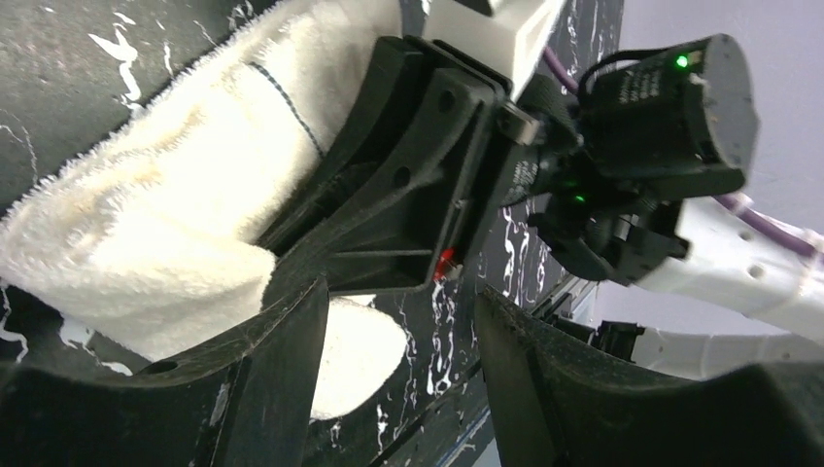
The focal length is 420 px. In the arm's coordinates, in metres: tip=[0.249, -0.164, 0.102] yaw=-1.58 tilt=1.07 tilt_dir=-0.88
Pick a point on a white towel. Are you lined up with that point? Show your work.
White towel: at (129, 233)
Where the gripper would land if it went straight down: (315, 266)
Offset right in the image ≈ -0.060 m
Offset up in the image ≈ 0.024 m
Image right, in the arm's axes = (cos(yaw), sin(yaw)) = (cos(-1.58), sin(-1.58)) = (-0.009, -1.000)
Image up, in the arm's axes = (-sin(yaw), cos(yaw)) = (1.000, -0.009)
Move = offset right * image right + offset up * image up = -0.060 * (-0.009, -1.000) + 0.024 * (1.000, -0.009) = (0.025, 0.060) m
New position = tip + move = (0.249, -0.164) + (0.025, 0.060) = (0.274, -0.104) m
Distance to move = sqrt(0.025^2 + 0.060^2) = 0.065 m
Lined up (within 0.02 m)? 0.065 >= 0.02, so no
